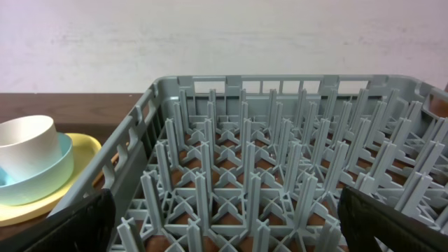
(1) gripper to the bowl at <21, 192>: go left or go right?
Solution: Left for the bowl at <21, 192>.
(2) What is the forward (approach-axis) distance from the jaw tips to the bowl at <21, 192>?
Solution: 14.5 centimetres.
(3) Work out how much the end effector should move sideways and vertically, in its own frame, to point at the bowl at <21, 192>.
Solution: The gripper should go 25.0 centimetres left and 12.1 centimetres down.
